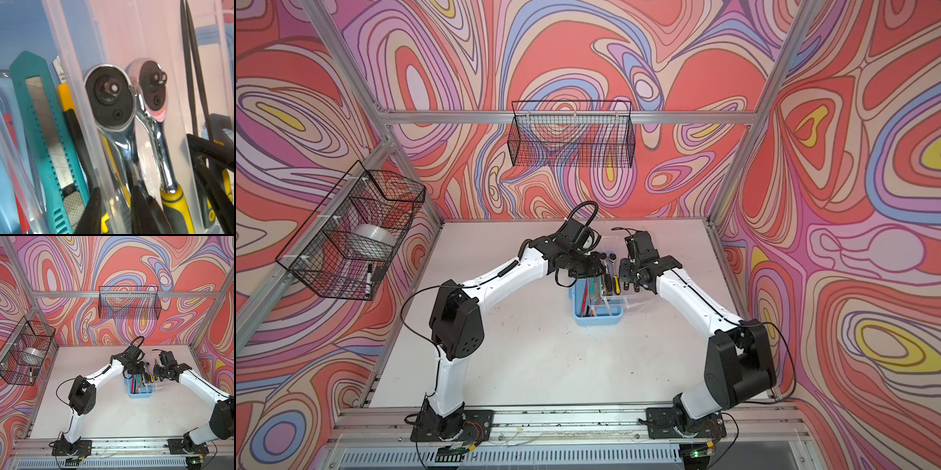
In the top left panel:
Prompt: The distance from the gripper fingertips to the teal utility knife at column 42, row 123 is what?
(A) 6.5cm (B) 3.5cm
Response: A

